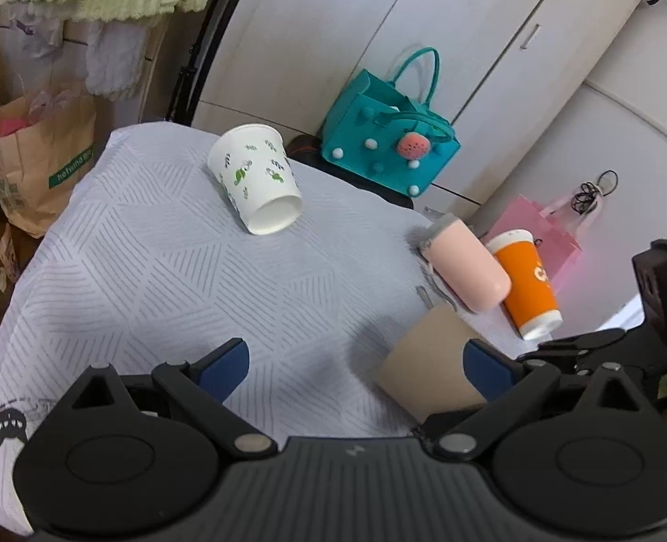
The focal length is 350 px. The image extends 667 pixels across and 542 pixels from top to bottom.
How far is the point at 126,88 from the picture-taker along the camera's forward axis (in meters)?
0.695

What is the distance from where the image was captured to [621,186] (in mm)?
723

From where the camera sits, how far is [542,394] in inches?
2.90

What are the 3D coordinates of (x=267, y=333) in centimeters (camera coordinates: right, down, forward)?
(-4.6, 4.3, 23.8)

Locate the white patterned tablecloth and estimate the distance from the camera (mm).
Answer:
(161, 262), 228 mm

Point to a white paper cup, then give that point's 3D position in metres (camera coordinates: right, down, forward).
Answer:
(260, 179), at (-0.058, -0.071, 0.266)

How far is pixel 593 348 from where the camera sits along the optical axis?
0.189 metres

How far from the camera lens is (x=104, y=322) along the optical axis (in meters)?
0.178

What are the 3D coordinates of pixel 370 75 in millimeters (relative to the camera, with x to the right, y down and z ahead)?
(84, -472, 747)

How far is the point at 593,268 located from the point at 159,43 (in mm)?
1360

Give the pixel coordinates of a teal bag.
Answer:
[390,135]

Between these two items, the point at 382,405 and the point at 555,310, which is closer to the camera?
the point at 382,405

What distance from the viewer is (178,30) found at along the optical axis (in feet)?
2.547

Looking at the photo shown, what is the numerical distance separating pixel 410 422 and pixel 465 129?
975 millimetres

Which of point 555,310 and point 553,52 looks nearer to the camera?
point 555,310

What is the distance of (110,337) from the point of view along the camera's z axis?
17.5 centimetres

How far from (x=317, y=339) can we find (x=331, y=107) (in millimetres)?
763

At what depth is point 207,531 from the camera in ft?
0.128

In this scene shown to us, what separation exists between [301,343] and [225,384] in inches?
4.96

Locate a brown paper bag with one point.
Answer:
[35, 158]

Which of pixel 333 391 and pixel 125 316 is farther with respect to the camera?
pixel 333 391
